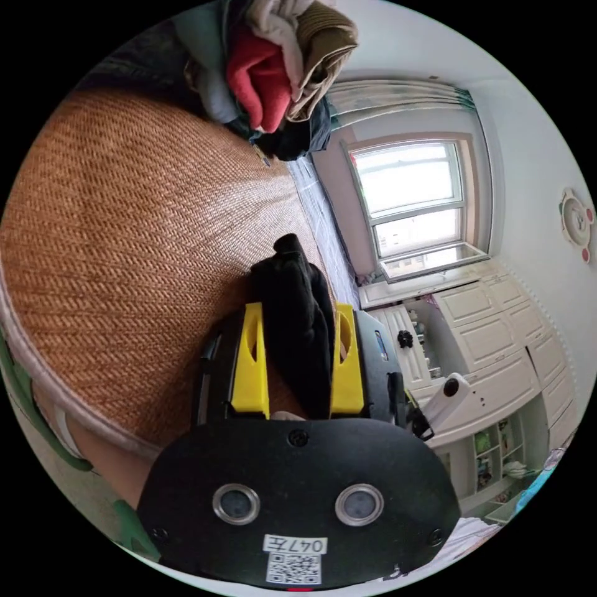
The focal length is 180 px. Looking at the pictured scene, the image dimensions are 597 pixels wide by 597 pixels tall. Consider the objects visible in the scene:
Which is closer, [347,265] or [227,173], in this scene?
[227,173]

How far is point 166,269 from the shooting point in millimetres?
115

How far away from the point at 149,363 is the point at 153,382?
1.4 centimetres

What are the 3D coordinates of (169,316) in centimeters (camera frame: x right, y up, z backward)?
(-10.2, -1.0, -11.4)

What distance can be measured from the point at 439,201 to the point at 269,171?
11.420ft

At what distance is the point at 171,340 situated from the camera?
0.113 m

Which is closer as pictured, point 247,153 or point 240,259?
point 240,259

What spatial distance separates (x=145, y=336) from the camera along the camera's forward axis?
0.307 ft

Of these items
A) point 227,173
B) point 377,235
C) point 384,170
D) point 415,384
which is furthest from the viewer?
point 377,235

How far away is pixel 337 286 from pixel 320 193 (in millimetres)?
1166

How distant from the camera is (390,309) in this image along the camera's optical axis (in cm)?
233.5

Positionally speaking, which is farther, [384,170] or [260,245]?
[384,170]

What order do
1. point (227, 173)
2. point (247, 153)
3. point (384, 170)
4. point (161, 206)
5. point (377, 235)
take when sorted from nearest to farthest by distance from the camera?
point (161, 206) → point (227, 173) → point (247, 153) → point (384, 170) → point (377, 235)

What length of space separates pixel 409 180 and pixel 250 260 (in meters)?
3.367

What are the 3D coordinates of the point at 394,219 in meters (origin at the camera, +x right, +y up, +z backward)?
(1.608, 1.428, -2.542)

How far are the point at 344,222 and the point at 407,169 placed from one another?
152.1 centimetres

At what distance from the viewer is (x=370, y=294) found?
2.663 meters

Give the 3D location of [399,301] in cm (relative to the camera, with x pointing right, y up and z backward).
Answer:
(145.0, 3.4, -232.6)

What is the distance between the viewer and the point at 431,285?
2.166 m

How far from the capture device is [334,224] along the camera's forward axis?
228.5 centimetres

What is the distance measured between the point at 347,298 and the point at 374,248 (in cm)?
153.7

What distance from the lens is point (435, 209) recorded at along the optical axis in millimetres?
2257

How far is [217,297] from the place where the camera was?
0.556ft
